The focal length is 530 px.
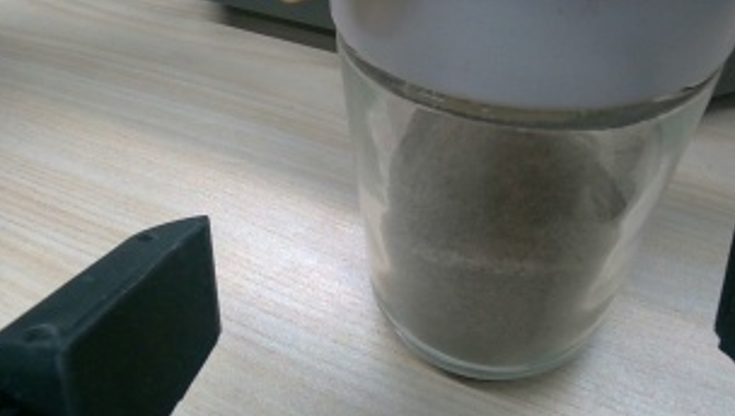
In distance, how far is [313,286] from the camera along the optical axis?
6.26 inches

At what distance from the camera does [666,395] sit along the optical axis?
124 mm

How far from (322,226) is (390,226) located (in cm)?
7.3

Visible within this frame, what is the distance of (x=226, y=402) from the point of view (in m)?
0.135

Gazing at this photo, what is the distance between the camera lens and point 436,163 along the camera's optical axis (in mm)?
85

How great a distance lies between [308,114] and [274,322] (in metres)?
0.102

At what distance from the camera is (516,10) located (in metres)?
0.060

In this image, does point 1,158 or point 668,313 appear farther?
point 1,158

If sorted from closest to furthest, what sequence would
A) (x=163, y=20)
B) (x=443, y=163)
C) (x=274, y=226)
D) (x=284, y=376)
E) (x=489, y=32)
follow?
(x=489, y=32), (x=443, y=163), (x=284, y=376), (x=274, y=226), (x=163, y=20)

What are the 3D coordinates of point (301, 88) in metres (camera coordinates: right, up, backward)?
(-0.029, 0.054, -0.238)

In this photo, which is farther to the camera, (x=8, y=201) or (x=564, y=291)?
(x=8, y=201)

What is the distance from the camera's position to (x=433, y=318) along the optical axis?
0.117 metres

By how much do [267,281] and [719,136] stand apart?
0.573 ft

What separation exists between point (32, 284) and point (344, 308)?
9.6 centimetres

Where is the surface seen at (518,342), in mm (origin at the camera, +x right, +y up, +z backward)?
(34, -30, -115)

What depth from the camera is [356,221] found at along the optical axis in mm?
177

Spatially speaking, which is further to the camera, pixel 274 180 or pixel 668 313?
pixel 274 180

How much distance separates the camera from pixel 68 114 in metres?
0.235

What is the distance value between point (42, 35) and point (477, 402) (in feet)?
0.960

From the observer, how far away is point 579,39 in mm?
61

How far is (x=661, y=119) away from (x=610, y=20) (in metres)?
0.022

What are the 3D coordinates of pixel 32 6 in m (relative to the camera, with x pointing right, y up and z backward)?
(-0.193, 0.117, -0.320)

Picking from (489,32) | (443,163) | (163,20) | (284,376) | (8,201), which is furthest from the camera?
(163,20)
